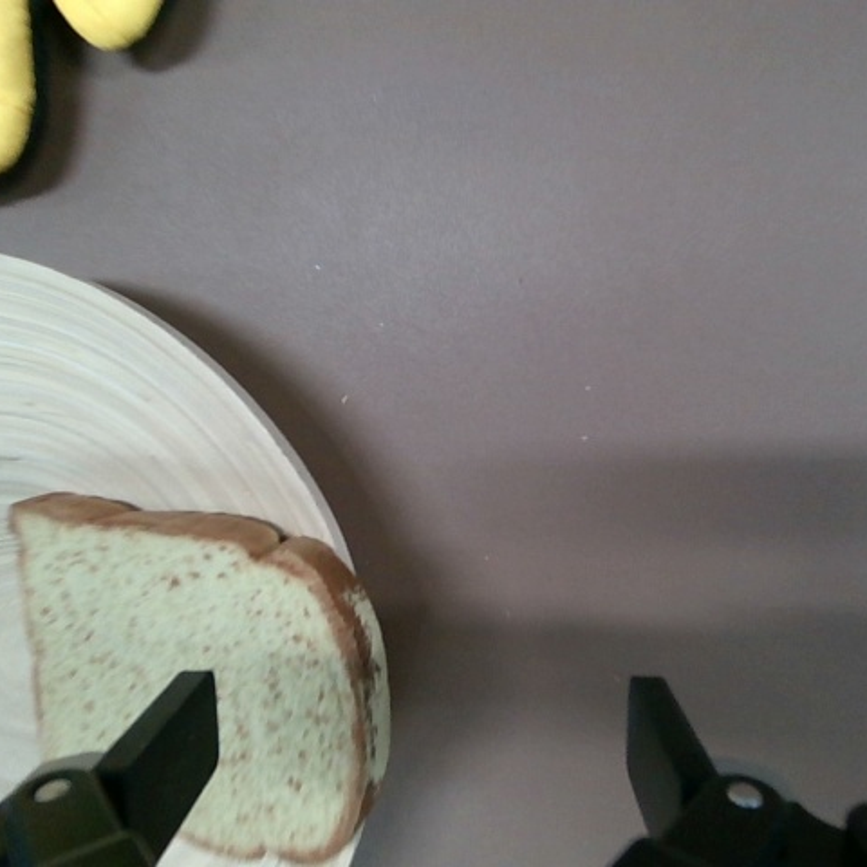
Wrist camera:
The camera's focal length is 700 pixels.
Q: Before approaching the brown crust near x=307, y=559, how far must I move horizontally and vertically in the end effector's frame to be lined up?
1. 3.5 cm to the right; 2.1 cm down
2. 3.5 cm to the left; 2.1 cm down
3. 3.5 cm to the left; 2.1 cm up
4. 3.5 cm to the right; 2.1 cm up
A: 3. 3.5 cm to the left; 2.1 cm up
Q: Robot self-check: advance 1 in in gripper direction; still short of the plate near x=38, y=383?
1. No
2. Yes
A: 2. Yes
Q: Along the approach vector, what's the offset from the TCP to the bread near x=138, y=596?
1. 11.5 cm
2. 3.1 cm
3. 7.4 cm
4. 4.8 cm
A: 4. 4.8 cm
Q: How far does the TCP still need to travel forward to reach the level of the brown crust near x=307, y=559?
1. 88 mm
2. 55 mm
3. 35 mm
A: 3. 35 mm
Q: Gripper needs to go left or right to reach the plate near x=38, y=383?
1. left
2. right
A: 1. left
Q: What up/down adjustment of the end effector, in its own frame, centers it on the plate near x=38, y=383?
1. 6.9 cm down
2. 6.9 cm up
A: 2. 6.9 cm up
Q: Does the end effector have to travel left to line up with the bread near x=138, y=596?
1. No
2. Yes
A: 2. Yes
